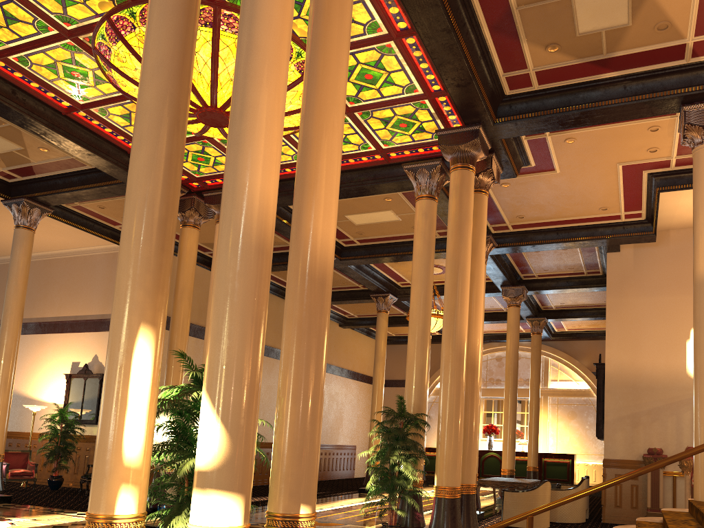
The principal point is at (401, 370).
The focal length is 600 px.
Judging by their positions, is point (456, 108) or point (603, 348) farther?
point (603, 348)

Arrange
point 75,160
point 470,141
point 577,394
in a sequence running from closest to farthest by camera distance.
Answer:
point 470,141
point 75,160
point 577,394

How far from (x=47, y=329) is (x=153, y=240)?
1455 centimetres

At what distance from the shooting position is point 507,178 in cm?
991

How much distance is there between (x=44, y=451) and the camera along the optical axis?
47.5 ft

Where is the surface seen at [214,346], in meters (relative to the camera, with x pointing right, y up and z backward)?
(-1.13, 0.15, -3.63)

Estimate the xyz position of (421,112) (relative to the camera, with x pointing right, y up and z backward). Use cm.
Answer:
(26, 371, -858)

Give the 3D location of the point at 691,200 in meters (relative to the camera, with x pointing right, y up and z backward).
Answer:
(5.54, 3.25, -11.43)

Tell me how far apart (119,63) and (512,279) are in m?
11.1

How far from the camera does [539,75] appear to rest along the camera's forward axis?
7.66m

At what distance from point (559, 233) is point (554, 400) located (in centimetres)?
1245

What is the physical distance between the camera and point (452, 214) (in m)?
8.39

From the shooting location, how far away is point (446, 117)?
869 centimetres

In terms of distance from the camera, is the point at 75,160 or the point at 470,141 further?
the point at 75,160

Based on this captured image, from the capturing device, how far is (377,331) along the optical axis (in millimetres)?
17856

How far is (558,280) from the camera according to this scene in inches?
650

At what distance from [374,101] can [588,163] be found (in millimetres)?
3845

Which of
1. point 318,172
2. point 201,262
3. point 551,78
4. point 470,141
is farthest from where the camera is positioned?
point 201,262

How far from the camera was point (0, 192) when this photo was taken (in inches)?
459

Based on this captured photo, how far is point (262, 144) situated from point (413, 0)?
337cm

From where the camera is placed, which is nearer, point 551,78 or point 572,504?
point 551,78

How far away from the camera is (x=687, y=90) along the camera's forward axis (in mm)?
7385

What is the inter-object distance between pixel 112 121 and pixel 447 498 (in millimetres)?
7655
